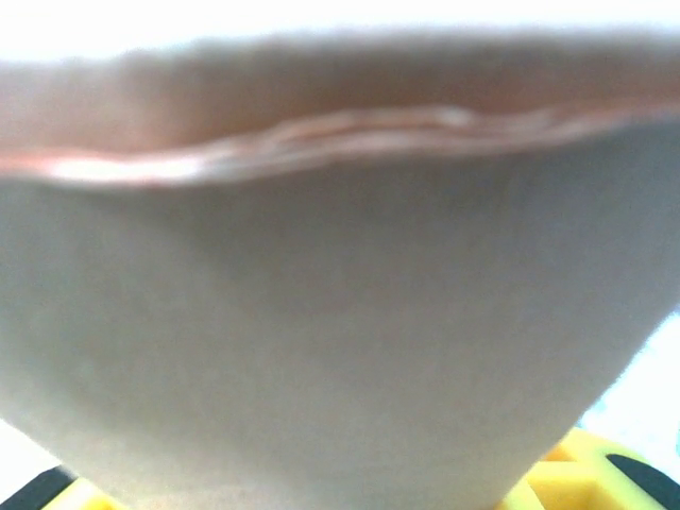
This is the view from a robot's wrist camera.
Say the depth of the spot at pixel <617, 405>.
a. 0.247 metres
b. 0.166 metres
a. 0.247 metres
Say the depth of the spot at pixel <584, 439>.
a. 0.233 metres
b. 0.126 metres
c. 0.036 metres
d. 0.068 metres
d. 0.068 metres
Say the depth of the spot at pixel <90, 494>.
a. 0.056 metres
b. 0.224 metres
c. 0.112 metres
a. 0.056 metres
